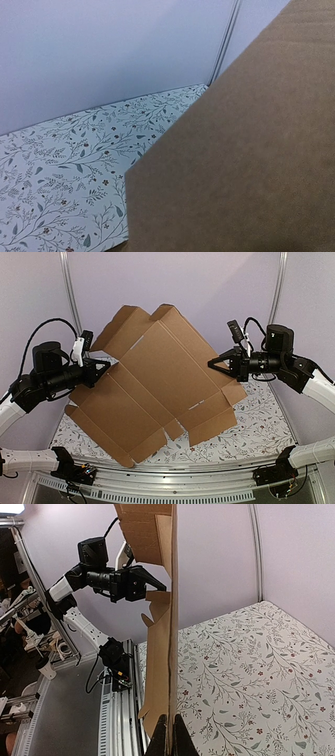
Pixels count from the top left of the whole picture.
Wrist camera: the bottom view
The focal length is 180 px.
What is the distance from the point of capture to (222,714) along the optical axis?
0.441 metres

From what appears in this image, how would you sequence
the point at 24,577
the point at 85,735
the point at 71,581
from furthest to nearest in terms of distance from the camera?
the point at 24,577 > the point at 85,735 > the point at 71,581

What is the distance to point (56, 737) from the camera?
0.470m

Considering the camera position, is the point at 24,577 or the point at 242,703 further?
the point at 24,577

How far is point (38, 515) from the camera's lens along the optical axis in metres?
0.488

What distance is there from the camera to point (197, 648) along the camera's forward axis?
2.290ft

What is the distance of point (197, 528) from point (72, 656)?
0.884 meters

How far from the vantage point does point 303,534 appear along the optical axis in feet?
1.474

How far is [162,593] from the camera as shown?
13.22 inches

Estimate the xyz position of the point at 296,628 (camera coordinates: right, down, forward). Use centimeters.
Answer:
(53.7, -0.1, 61.2)

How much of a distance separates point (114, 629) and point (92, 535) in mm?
436

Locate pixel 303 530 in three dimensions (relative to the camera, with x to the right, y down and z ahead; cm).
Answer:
(48.3, -34.8, 44.1)

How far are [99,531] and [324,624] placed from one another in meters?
0.942

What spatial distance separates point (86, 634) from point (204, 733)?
498 millimetres

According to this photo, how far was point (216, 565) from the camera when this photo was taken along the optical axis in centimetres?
76.5

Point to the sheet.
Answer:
(160, 651)

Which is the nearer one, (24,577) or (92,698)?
(92,698)

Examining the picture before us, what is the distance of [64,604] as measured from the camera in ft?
1.861
